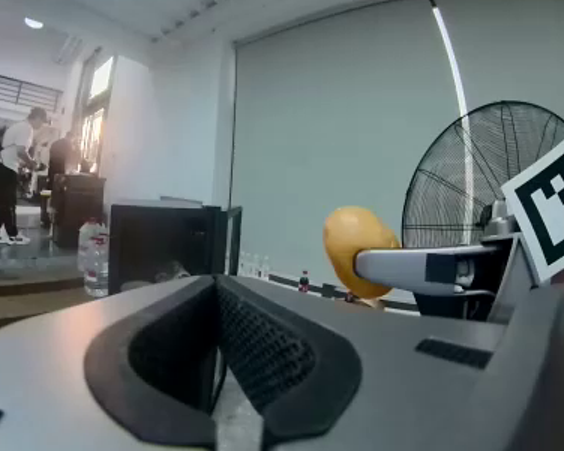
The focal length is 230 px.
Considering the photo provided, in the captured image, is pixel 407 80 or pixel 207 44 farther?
pixel 207 44

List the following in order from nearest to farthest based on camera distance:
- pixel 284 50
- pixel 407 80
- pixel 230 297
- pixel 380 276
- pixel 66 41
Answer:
1. pixel 230 297
2. pixel 380 276
3. pixel 407 80
4. pixel 284 50
5. pixel 66 41

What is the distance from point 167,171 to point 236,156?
85.3 centimetres

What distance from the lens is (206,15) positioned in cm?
175.9

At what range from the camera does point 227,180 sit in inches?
87.44

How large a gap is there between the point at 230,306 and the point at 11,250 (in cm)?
353.1

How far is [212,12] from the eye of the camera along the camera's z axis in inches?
67.89

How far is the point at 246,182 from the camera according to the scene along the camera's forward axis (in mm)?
2170

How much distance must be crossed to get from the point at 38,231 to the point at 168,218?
3.46m

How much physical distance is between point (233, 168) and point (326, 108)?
1.06 metres

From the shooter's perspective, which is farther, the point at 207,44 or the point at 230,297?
the point at 207,44

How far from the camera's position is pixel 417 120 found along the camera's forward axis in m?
1.56

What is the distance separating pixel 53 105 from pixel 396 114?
17.952ft

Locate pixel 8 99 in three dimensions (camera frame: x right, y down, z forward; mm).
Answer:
(-4744, -1972, 1682)

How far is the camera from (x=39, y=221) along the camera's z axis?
7.935 feet

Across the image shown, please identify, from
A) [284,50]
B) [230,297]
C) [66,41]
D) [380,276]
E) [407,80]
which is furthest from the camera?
[66,41]

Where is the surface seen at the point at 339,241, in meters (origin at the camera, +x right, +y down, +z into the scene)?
(0.055, 0.016, 0.226)

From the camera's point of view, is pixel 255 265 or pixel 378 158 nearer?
pixel 378 158

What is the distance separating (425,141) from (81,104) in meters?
5.61

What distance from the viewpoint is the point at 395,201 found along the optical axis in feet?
5.64

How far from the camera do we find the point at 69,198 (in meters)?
2.03

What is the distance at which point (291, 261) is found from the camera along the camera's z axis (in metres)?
2.08

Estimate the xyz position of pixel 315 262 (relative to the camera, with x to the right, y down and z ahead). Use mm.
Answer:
(283, 314, 1999)
